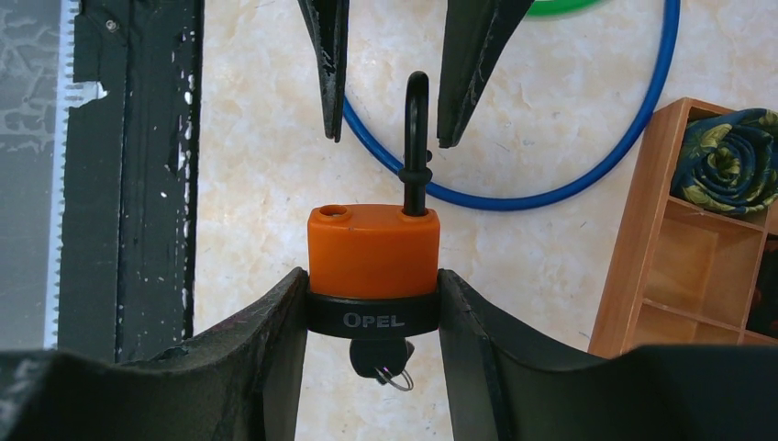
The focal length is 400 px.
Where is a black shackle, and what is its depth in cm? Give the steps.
Position in the image: (415, 138)
Edge pixels: (415, 72), (415, 216)
Size in pixels = 216 - 72 = 144 px
Actual size ~ 4.5 cm
Distance from the camera = focal length * actual size / size in pixels = 400 * 4.5 / 144 = 12.5 cm
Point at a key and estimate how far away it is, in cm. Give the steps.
Position in the image: (378, 360)
Edge pixels: (352, 363), (408, 360)
Size in pixels = sqrt((408 - 352)**2 + (363 - 360)**2) = 56 px
Actual size ~ 2.1 cm
Distance from the camera = focal length * actual size / size in pixels = 400 * 2.1 / 56 = 15.0 cm
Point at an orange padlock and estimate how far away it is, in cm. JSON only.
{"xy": [372, 241], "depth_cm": 11.7}
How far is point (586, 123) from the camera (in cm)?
37.1
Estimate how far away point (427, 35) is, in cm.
37.9
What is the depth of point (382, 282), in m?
0.12
